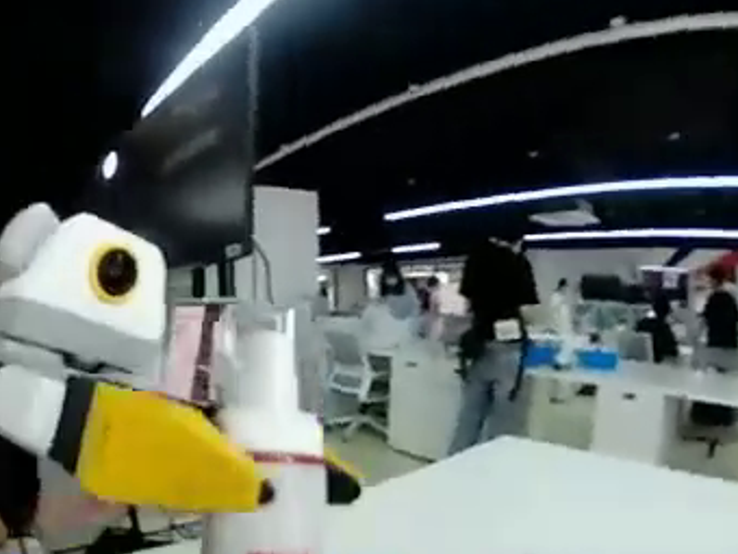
**Depth to pixel 415,235, please. Reply in plain English.**
Looks like 6.13 m.

**How much distance separates the camera from pixel 459,542? Reply in plain English.**
Close to 0.61 m.

**How much distance separates the camera from pixel 380,11? Reply in plain English.**
About 2.41 m.

